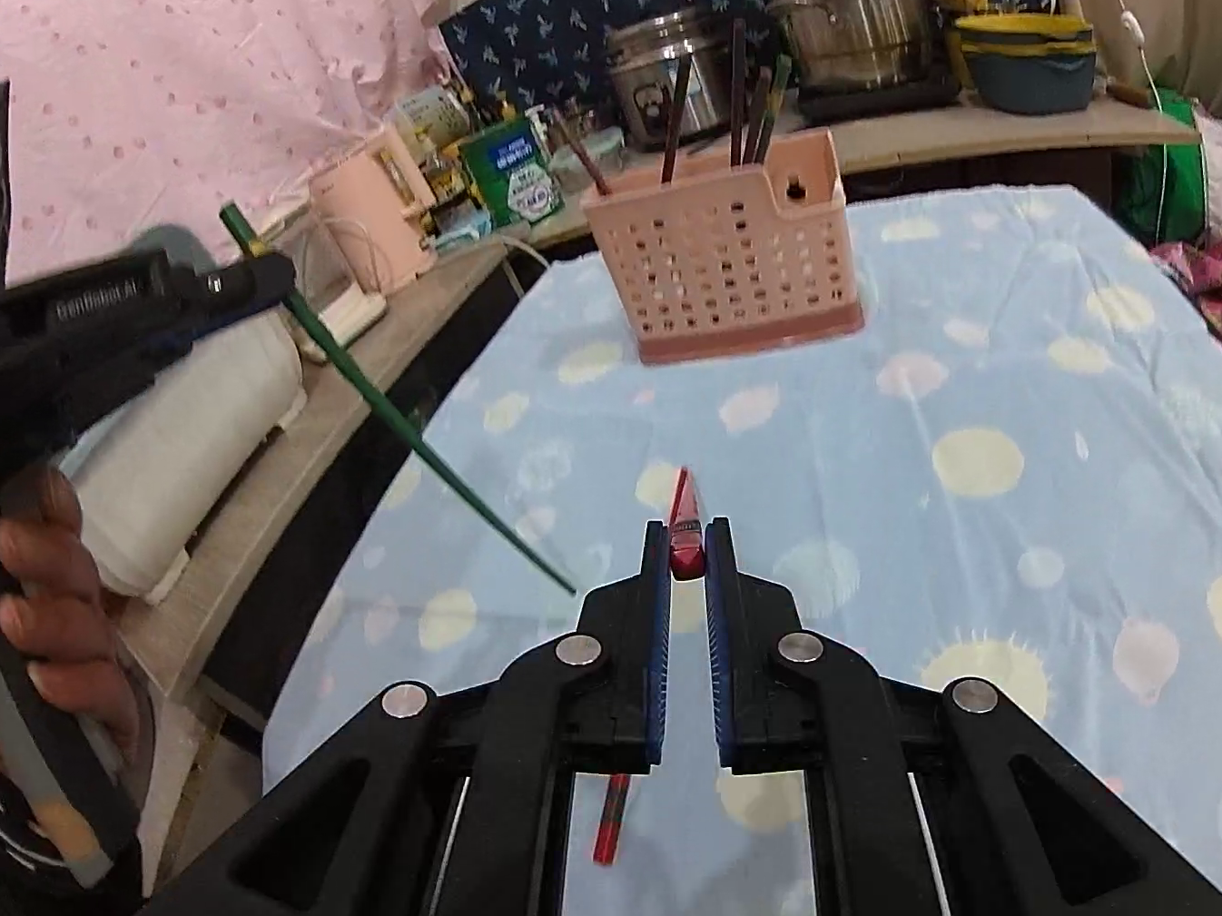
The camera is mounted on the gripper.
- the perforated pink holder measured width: 0.178 m
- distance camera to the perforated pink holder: 0.390 m
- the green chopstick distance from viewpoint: 0.142 m
